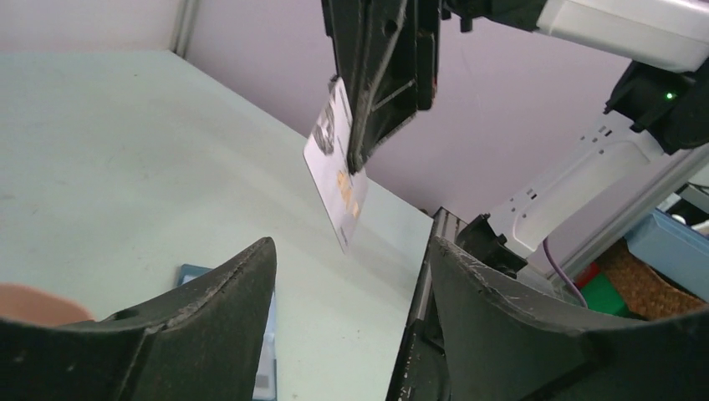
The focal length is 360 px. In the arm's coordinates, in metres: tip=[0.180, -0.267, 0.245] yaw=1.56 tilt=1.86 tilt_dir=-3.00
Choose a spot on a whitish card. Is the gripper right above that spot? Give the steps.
Whitish card: pixel (334, 167)
Spot straight below the gripper: below the image
Offset right in the image ≈ -0.014 m
Offset up in the image ≈ 0.045 m
Image right, in the arm's axes = (cos(yaw), sin(yaw)) = (cos(1.56), sin(1.56)) = (0.011, 1.000)
Image up, in the arm's axes = (-sin(yaw), cos(yaw)) = (-1.000, 0.011)
Move = offset right × image right + offset up × image up = -0.014 × (0.011, 1.000) + 0.045 × (-1.000, 0.011) = (-0.045, -0.014) m
New position = tip + move = (0.180, -0.267) + (-0.045, -0.014) = (0.135, -0.281) m
Distance to move = √((-0.045)² + (-0.014)²) = 0.047 m
Lined up (within 0.02 m)? 0.047 ≥ 0.02, so no
